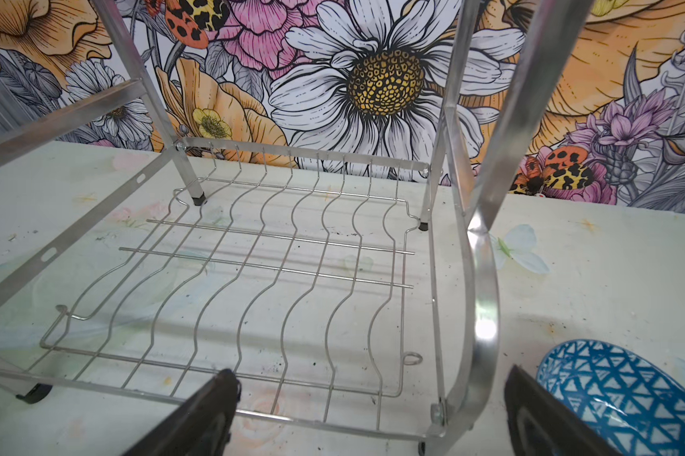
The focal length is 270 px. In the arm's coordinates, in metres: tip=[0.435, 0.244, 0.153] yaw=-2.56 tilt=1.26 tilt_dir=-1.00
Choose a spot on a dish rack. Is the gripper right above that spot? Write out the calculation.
Dish rack: pixel (486, 308)
Going straight down, the gripper lands at: (362, 455)
Error right in the picture ≈ 0.053 m
Error up in the picture ≈ 0.029 m
Picture right, in the arm's axes = (cos(yaw), sin(yaw)) = (cos(-2.56), sin(-2.56)) = (-0.836, -0.549)
Picture up, in the arm's axes = (-sin(yaw), cos(yaw)) = (0.549, -0.836)
Move = error right × picture right + error up × picture up = 0.053 × (-0.836, -0.549) + 0.029 × (0.549, -0.836) = (-0.028, -0.053) m
Goal = tip + move = (0.435, 0.244) + (-0.028, -0.053) = (0.407, 0.191) m
Length of the move = √((-0.028)² + (-0.053)²) = 0.060 m
Lined up (within 0.02 m)? 0.060 ≥ 0.02, so no
